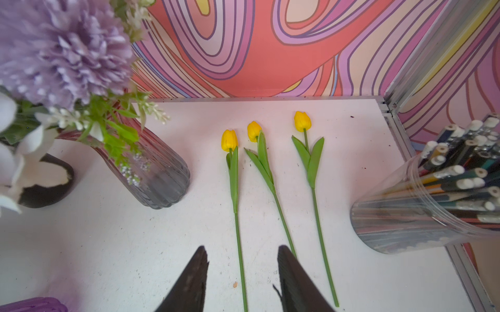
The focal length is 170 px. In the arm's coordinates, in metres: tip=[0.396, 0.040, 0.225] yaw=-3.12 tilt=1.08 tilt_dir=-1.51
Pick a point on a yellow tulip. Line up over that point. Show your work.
Yellow tulip: pixel (302, 120)
Going straight down, the gripper lands at: (250, 277)
Offset right in the picture ≈ 0.123 m
Offset up in the picture ≈ 0.274 m
Picture right, in the arm's axes = (cos(yaw), sin(yaw)) = (cos(-3.12), sin(-3.12)) = (-1.000, -0.022)
Picture up, in the arm's axes = (-sin(yaw), cos(yaw)) = (0.022, -1.000)
Move = offset right * picture right + offset up * picture up = 0.123 * (-1.000, -0.022) + 0.274 * (0.022, -1.000) = (-0.117, -0.277) m
Target = tip + move = (0.396, 0.040) + (-0.117, -0.277) = (0.279, -0.237) m
Length of the move = sqrt((-0.117)^2 + (-0.277)^2) = 0.301 m
Already lined up (within 0.02 m)? 0.301 >= 0.02, so no
